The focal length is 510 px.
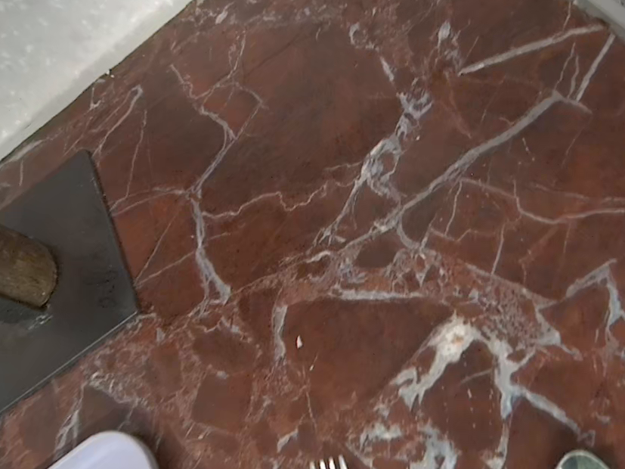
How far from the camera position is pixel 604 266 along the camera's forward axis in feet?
0.813

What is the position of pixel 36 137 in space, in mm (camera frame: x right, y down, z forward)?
(-234, -78, 452)

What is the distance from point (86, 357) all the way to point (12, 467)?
78 mm

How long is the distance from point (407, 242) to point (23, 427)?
0.917 ft

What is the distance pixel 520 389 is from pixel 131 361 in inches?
9.34

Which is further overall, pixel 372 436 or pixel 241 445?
pixel 241 445

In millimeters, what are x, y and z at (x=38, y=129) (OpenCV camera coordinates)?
(-234, -85, 454)

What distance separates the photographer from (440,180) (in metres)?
0.297

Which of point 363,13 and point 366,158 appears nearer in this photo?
point 366,158

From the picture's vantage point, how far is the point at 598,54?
0.930ft

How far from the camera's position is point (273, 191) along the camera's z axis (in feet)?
1.116

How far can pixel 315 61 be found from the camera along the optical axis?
362mm

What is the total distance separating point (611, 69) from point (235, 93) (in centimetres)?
25.1

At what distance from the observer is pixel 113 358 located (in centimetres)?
34.5

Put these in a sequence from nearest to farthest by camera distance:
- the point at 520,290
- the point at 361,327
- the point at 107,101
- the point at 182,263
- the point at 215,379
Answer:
the point at 520,290
the point at 361,327
the point at 215,379
the point at 182,263
the point at 107,101

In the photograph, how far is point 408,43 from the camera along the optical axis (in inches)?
13.26

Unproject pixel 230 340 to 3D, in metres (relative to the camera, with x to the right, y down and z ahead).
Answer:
(-0.049, 0.060, 0.316)

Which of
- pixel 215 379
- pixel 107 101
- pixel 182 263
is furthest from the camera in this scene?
pixel 107 101

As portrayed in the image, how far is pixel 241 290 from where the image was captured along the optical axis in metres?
0.325

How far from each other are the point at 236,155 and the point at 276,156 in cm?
3.1

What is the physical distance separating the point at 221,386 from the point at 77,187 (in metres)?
0.199

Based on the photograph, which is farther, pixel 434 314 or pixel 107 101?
pixel 107 101

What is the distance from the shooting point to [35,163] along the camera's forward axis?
1.445 ft
